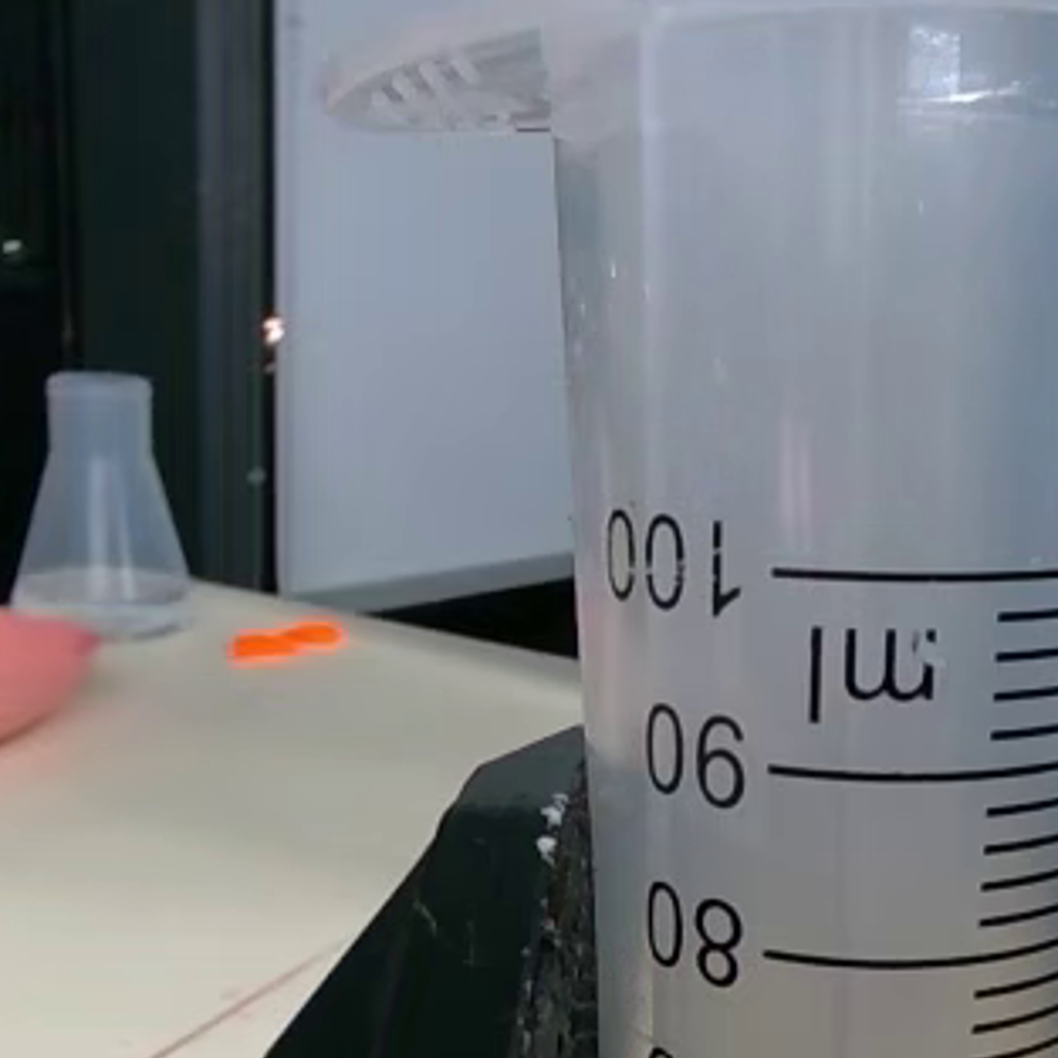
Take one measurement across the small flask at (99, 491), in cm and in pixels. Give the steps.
Actual span ≈ 13.9 cm
Edge pixels: (99, 373), (99, 633)
Span in pixels = 633 - 373 = 260 px
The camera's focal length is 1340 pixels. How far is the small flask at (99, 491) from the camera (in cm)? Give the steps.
Distance from the camera = focal length × actual span / span in pixels = 1340 × 13.9 / 260 = 71.6 cm
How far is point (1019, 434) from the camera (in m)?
0.07
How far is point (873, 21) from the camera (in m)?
0.06
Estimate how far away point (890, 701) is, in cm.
6.8
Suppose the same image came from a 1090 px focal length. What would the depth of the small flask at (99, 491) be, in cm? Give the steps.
Distance from the camera = focal length × actual span / span in pixels = 1090 × 13.9 / 260 = 58.3 cm
